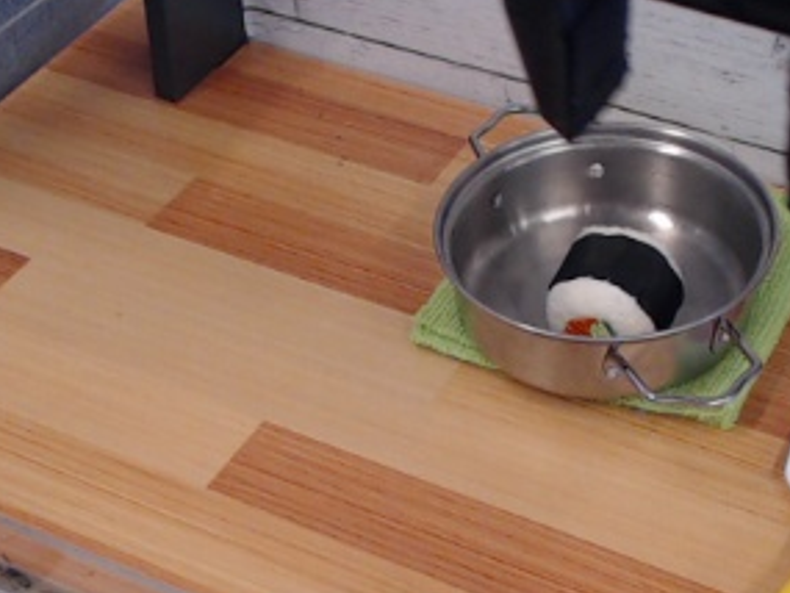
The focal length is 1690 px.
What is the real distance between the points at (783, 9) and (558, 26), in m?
0.046
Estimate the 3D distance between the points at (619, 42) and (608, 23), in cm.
1.0
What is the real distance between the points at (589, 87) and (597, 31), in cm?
1.2
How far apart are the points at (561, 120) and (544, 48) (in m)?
0.020
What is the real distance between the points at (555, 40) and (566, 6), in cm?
0.7
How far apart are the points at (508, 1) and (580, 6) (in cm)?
1.5
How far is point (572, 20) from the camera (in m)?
0.342
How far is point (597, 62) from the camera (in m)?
0.361
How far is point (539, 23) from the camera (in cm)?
34.0
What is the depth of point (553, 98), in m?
0.356
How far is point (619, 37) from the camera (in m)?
0.366
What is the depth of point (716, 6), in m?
0.324
